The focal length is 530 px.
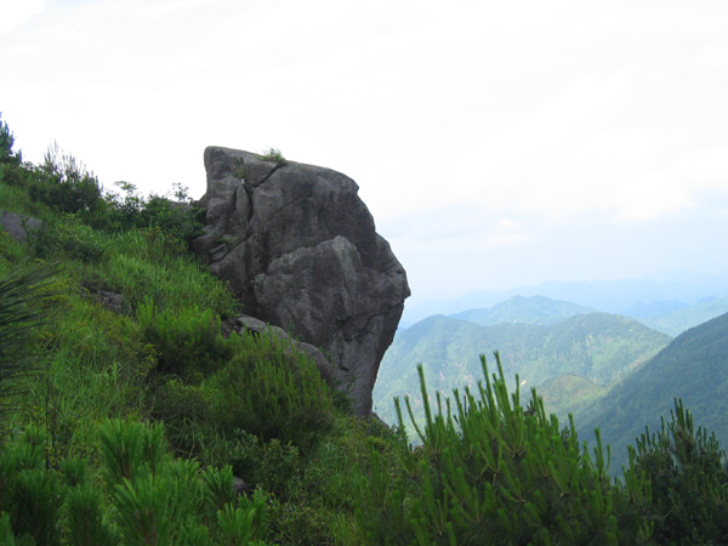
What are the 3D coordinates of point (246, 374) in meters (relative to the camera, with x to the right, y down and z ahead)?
(-1.51, 1.31, 6.86)

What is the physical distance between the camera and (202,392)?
699 centimetres

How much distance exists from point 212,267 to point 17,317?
11.6m

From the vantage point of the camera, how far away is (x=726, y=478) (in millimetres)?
4598

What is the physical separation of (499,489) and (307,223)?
11402 millimetres

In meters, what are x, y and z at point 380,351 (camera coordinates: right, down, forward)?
(0.47, 2.25, 15.27)

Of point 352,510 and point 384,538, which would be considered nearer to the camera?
point 384,538

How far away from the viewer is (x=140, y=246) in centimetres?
1263

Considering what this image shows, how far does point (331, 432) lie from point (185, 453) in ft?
6.49

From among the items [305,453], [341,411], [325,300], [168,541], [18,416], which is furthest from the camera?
[325,300]

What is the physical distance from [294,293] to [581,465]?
10.5 meters

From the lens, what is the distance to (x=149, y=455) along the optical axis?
6.22 ft

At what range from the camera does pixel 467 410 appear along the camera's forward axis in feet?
13.3

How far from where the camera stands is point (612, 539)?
3.03 m

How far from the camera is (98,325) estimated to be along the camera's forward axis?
25.9 feet

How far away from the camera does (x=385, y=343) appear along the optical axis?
607 inches

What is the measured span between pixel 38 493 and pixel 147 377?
5.97 metres

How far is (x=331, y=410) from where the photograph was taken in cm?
716

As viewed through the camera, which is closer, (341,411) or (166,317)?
(166,317)

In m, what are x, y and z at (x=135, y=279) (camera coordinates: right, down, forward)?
(-4.59, 0.13, 10.66)

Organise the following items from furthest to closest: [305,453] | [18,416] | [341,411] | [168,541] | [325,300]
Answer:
[325,300]
[341,411]
[305,453]
[18,416]
[168,541]

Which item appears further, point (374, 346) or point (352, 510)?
point (374, 346)

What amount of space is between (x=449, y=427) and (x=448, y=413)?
0.32ft
